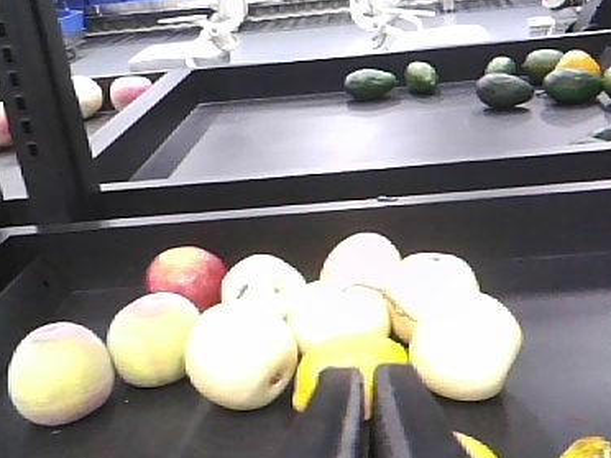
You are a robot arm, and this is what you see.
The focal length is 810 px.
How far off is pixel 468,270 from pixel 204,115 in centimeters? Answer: 95.9
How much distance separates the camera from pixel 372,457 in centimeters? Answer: 10.8
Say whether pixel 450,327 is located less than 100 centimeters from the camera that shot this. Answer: yes
